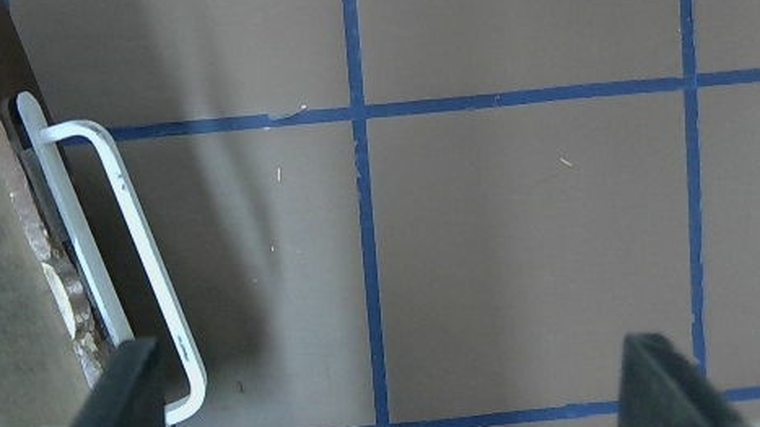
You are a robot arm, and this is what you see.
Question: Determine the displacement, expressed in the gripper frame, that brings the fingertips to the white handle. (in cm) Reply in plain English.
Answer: The move is 16 cm left, 1 cm up and 22 cm forward.

